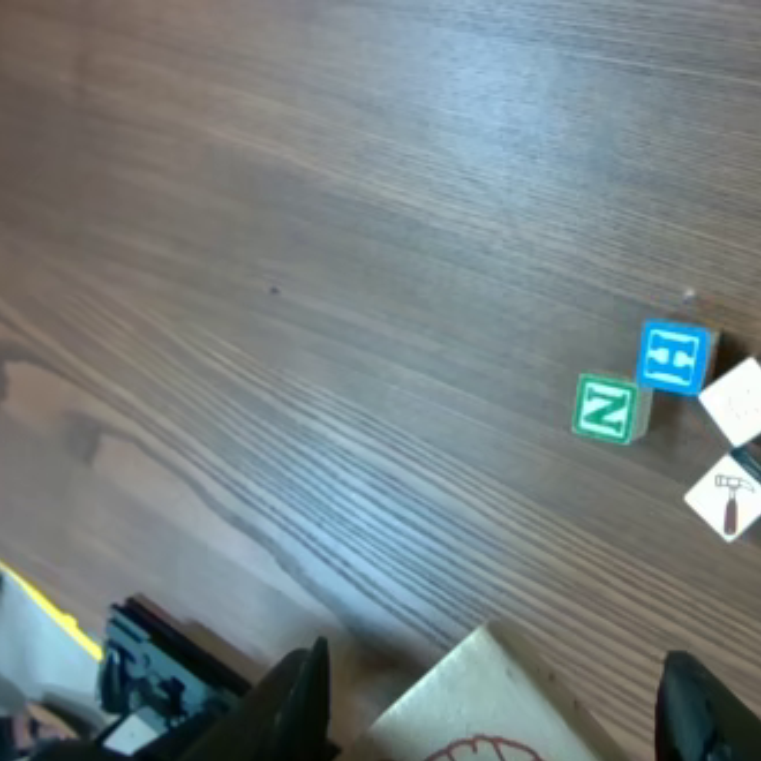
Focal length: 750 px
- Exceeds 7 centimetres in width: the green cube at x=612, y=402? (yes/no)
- No.
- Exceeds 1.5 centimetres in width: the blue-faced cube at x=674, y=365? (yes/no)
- Yes.
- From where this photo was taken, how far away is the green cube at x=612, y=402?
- 357 millimetres.
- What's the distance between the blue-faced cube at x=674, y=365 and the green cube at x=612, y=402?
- 35 millimetres.
